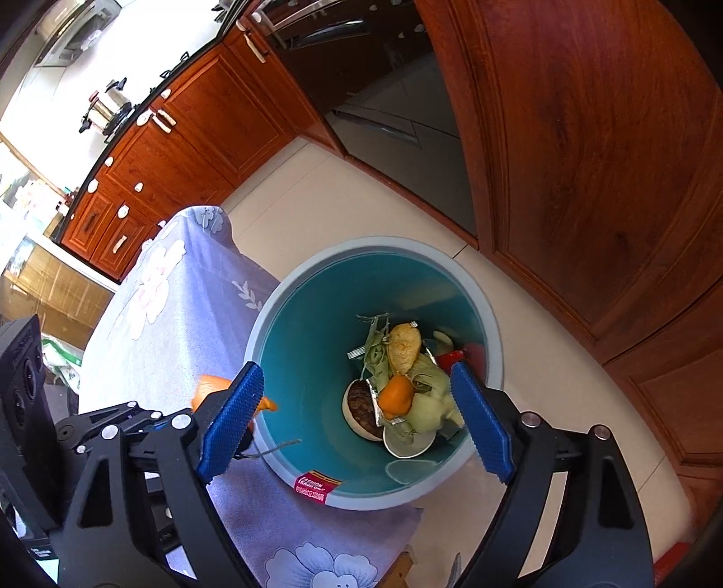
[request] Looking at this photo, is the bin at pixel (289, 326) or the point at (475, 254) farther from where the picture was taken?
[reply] the point at (475, 254)
